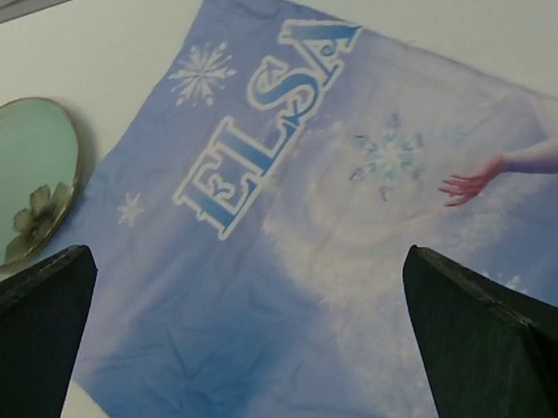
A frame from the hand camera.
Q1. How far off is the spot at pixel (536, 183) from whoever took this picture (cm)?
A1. 37.5 centimeters

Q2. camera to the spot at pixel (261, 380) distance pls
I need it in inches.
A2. 16.0 inches

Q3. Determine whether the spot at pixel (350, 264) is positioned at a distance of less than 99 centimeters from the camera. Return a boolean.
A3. true

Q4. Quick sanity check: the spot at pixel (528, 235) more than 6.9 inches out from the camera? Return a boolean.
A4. true

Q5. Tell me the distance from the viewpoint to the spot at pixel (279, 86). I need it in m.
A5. 0.472 meters

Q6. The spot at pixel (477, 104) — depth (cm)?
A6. 40.3 centimeters

